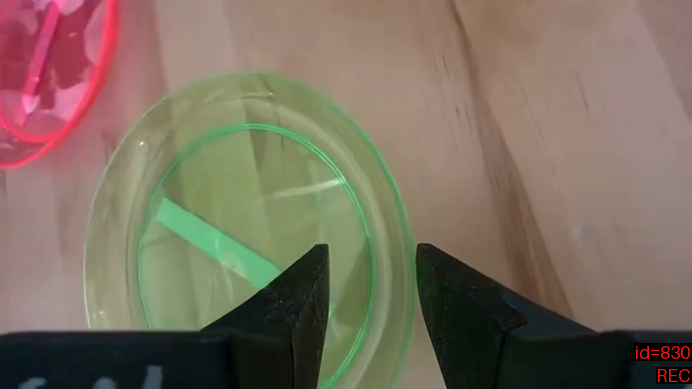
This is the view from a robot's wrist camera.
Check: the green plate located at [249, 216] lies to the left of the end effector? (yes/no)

Yes.

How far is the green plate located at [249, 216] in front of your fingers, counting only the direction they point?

4.2 centimeters.

